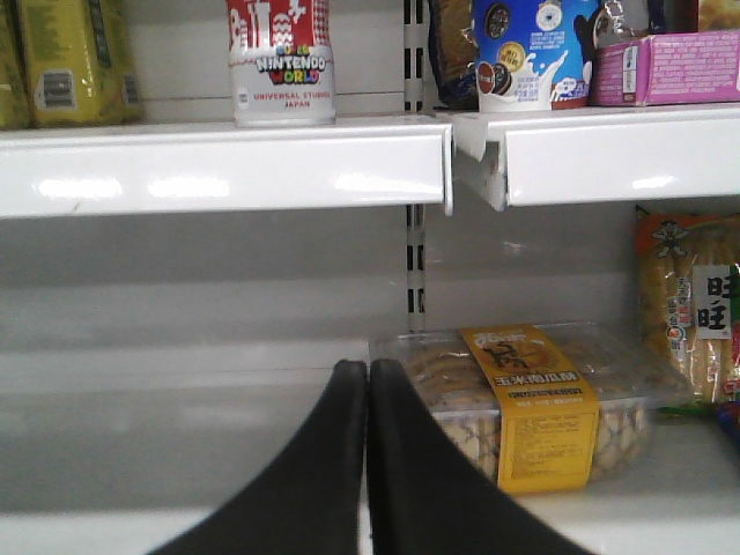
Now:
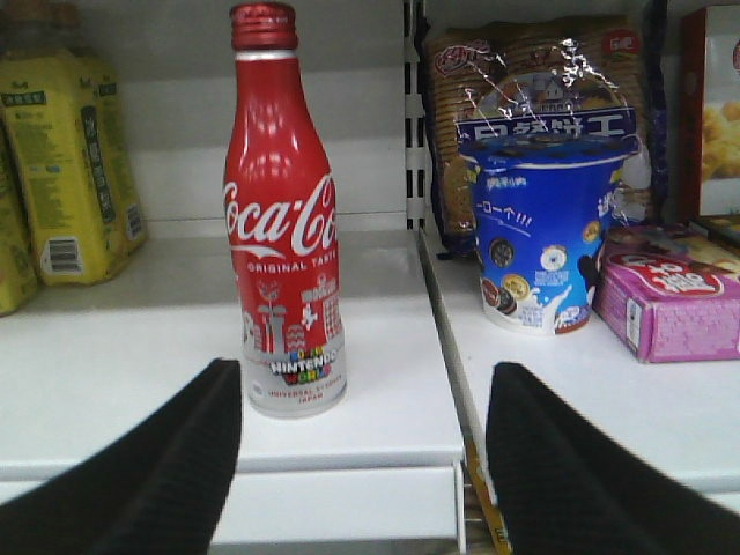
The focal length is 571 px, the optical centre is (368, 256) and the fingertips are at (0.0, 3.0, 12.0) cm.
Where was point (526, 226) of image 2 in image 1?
out of view
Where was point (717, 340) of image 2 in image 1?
[716, 75]
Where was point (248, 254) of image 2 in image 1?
out of view
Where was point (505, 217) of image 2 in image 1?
out of view
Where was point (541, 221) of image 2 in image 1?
out of view
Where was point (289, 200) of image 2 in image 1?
out of view
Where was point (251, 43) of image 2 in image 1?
out of view
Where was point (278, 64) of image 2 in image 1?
out of view
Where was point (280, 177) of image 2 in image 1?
out of view
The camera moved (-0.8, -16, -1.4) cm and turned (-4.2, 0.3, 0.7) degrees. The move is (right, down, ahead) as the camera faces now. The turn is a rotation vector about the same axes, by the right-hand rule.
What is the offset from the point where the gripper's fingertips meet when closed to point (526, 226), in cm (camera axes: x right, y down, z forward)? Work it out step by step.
Same point in image 1: out of view, so can't triangulate
Depth ≈ 32.1 cm
Right of the camera = (x - centre x) · depth / focal length = (526 - 368) · 32.1 / 571 = 8.9 cm
Down from the camera = (y - centre y) · depth / focal length = (226 - 256) · 32.1 / 571 = -1.7 cm
From the fingertips = (right, down, depth) - fingertips = (8.9, -1.7, 32.1) - (0.0, 3.0, 12.0) = (8.9, -4.7, 20.1) cm
Between the fingers? no
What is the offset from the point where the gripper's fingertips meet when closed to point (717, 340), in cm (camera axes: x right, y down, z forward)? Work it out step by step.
Same point in image 1: (716, 75)
Lens distortion: small
With the camera's turn undone = (716, 75) rotated by (4.2, -0.3, -0.7) degrees = (719, 24)
Disparity in y = 24 - 340 = -316 px
Pixels from centre = 24 - 256 = -232 px
Depth = (focal length · move down - pixels from centre · move ahead) / disparity = (571 · (-16) - (-232) · (-1.4)) / (-316) = (-9136 - 324.8) / (-316) = -9460.8 / (-316) = 29.9 cm
Right of the camera ≈ 18.1 cm
Down from the camera ≈ 4.4 cm
From the fingertips = (right, down, depth) - fingertips = (18.1, 4.4, 29.9) - (0.0, 3.0, 12.0) = (18.1, 1.4, 17.9) cm
Between the fingers? no
